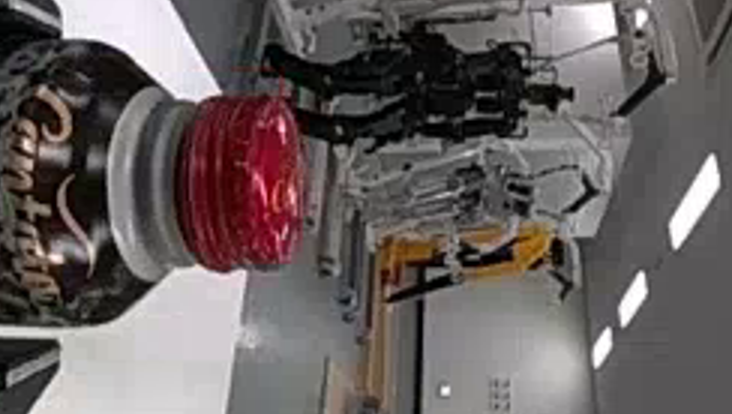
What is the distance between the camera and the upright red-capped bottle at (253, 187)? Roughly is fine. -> 139 millimetres
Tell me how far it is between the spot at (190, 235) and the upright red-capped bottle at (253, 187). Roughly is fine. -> 18 millimetres
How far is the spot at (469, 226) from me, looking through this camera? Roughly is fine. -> 4344 millimetres
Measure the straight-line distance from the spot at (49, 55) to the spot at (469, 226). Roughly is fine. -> 4278 millimetres
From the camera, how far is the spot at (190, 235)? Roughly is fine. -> 143 millimetres
